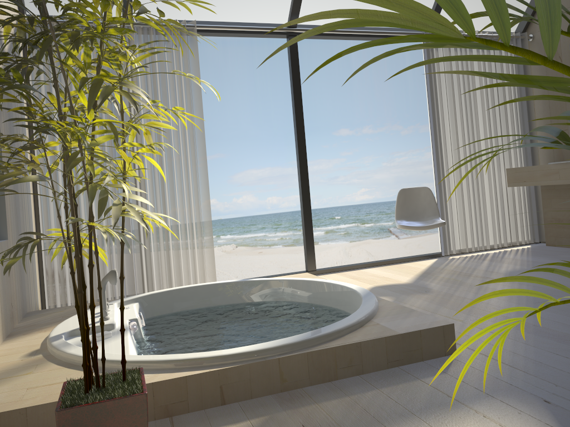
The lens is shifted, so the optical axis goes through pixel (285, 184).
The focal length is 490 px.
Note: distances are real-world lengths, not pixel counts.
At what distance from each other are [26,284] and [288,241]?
38.8ft

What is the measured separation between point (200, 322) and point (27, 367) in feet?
3.40

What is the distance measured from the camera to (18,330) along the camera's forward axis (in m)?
2.52

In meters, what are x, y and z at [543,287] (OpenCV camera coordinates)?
(1.60, 0.64, 3.05)

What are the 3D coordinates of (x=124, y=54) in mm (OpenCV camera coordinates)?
(-400, -323, 1229)

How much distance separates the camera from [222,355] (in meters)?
1.75

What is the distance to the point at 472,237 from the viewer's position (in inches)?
179

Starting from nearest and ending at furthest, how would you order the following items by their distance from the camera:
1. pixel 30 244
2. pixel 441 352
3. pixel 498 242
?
pixel 441 352
pixel 30 244
pixel 498 242

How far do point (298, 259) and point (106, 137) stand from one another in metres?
13.7

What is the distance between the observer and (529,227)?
4802mm

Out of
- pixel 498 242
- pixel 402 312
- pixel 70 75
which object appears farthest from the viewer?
pixel 498 242

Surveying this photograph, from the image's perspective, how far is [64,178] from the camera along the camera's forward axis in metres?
1.31

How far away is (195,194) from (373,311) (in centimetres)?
197

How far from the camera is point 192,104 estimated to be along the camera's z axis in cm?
383

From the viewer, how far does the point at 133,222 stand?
3.63 meters

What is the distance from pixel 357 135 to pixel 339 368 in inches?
527

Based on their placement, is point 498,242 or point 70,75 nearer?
point 70,75

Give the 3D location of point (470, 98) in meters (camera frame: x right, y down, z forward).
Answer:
(1.74, -0.80, 4.61)

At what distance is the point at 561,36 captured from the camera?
15.0 feet

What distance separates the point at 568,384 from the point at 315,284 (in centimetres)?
159

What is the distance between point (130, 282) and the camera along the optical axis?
360cm

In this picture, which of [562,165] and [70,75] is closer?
[70,75]

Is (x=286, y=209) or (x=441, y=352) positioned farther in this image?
(x=286, y=209)
